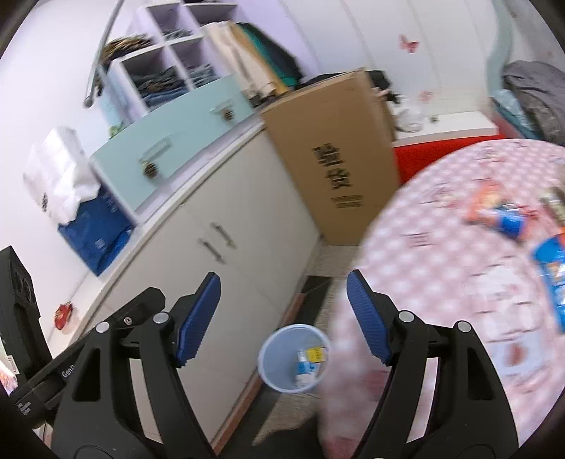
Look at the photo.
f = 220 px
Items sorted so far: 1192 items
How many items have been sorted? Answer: 1192 items
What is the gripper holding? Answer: Nothing
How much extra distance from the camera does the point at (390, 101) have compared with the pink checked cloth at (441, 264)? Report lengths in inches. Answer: 32.8 inches.
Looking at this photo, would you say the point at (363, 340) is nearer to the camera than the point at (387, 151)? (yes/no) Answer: Yes.
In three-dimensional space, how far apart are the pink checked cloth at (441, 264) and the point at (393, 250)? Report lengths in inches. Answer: 2.3 inches.
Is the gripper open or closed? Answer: The gripper is open.
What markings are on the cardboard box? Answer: Black printed markings
